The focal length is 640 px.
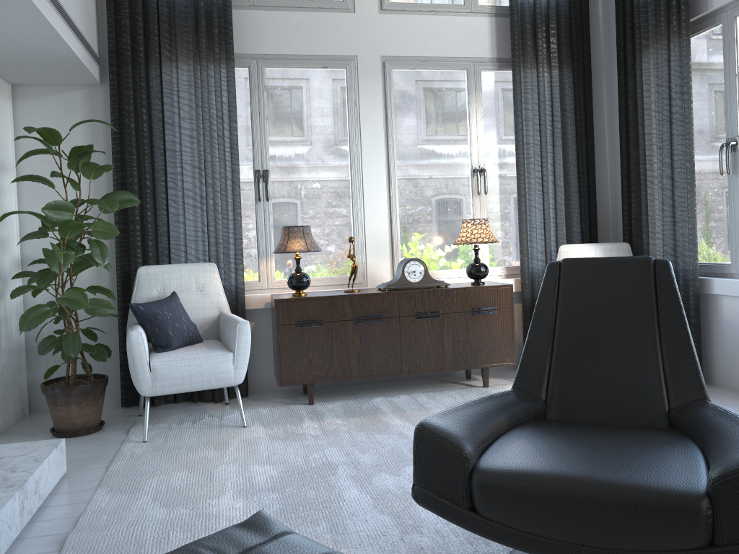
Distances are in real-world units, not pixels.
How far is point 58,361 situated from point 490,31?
340 centimetres

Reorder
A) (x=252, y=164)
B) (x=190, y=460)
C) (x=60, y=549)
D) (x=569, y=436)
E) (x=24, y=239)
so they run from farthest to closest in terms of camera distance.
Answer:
(x=252, y=164), (x=24, y=239), (x=190, y=460), (x=60, y=549), (x=569, y=436)

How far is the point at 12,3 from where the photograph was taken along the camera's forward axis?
2.48m

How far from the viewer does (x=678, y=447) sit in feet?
5.15

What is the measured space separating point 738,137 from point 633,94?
2.66 ft

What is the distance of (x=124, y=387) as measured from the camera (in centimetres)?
370

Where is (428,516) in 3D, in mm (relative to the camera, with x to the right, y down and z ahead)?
(190, 858, 2065)

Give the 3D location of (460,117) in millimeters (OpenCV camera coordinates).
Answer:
(601, -885, 4242)

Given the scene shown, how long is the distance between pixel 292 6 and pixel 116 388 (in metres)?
2.56

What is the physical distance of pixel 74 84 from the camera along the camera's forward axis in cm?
370

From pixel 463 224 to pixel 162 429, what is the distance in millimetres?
2021

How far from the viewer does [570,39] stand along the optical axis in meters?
4.27

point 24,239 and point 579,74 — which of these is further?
point 579,74

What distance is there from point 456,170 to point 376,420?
1814 millimetres

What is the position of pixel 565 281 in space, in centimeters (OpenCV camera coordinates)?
(63, 10, 205)

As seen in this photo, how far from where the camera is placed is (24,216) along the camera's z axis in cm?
368

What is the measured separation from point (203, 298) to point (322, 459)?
136cm

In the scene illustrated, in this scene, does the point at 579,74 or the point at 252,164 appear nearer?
the point at 252,164

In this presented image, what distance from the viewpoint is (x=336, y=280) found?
4.05 m

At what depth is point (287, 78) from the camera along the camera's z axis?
13.1ft

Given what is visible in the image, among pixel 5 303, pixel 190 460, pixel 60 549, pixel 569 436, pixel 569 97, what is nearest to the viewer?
pixel 569 436

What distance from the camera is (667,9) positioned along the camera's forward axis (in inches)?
146

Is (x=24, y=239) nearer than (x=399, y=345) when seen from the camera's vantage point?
Yes
